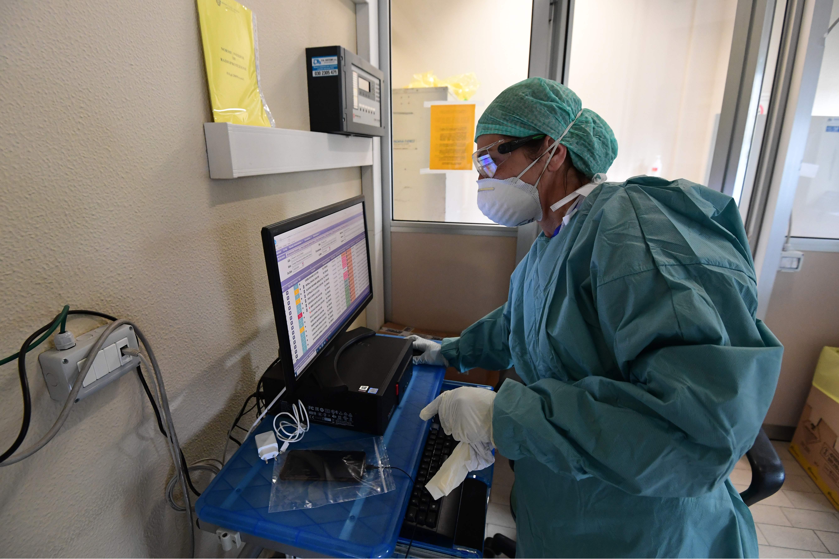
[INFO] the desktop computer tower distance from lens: 995 millimetres
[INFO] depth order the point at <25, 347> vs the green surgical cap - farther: the green surgical cap
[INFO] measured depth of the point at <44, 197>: 674 millimetres
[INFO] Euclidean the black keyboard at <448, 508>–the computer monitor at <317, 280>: 521 millimetres
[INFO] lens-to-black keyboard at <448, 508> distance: 944 millimetres
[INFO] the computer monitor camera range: 993 millimetres
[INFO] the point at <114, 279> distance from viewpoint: 771 millimetres
